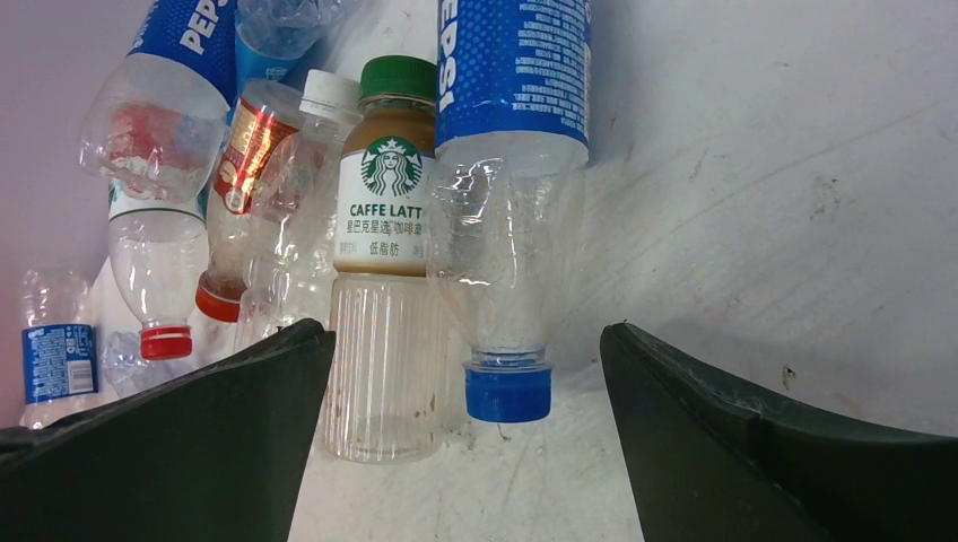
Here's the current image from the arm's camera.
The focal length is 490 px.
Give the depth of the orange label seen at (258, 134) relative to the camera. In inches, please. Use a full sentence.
The camera sees the orange label seen at (258, 134) at a depth of 10.2 in.
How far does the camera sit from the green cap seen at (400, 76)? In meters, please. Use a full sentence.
In this image, the depth of the green cap seen at (400, 76) is roughly 0.207 m.
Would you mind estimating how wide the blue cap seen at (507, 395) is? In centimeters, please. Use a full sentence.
Side to side, the width of the blue cap seen at (507, 395) is about 1.7 cm.
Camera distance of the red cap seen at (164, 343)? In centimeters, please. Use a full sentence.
Relative to the camera, the red cap seen at (164, 343) sits at a depth of 34.4 cm.
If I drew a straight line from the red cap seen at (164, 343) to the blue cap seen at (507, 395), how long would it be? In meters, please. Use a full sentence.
The segment joining the red cap seen at (164, 343) and the blue cap seen at (507, 395) has a length of 0.295 m.
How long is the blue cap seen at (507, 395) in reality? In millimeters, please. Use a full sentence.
The span of the blue cap seen at (507, 395) along its longest direction is 28 mm.
